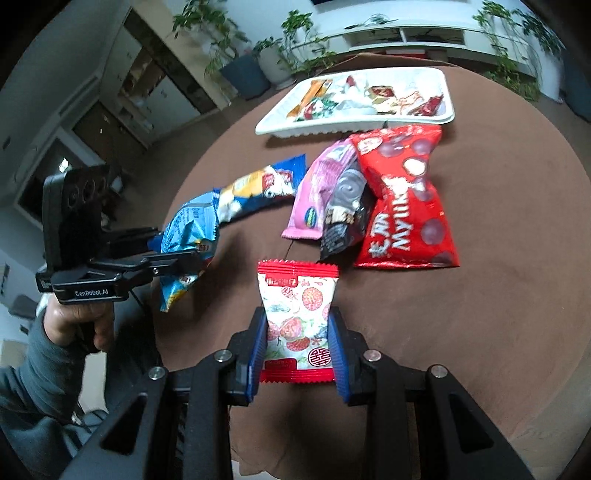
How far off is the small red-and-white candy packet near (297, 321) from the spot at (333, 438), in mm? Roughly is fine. About 93 millimeters.
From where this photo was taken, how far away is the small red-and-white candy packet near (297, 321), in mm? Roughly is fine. About 114 millimeters.
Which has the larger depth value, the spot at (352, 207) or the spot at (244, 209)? The spot at (244, 209).
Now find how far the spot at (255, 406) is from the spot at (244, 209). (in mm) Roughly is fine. About 199 millimeters.
